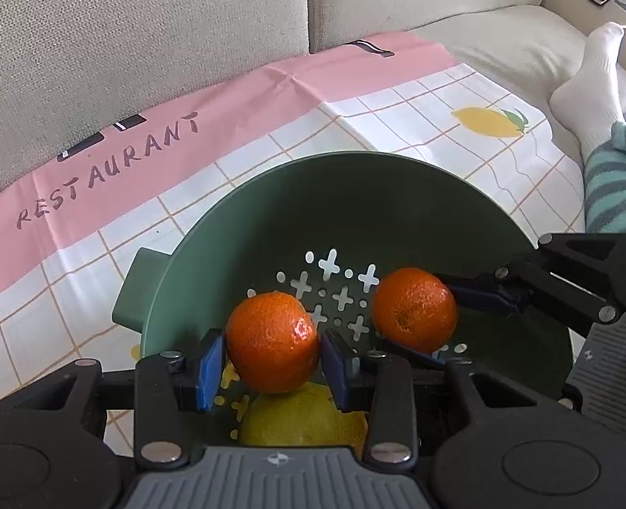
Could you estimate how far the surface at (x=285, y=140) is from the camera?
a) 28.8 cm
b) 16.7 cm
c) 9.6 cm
a
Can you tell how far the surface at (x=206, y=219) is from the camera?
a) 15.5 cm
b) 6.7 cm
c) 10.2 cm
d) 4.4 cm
a
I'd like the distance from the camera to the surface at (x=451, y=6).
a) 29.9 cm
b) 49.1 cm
b
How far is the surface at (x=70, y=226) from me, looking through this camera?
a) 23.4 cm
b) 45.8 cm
a
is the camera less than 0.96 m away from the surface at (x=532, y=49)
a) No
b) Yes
b
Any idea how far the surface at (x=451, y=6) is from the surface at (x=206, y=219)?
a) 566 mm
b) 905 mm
a
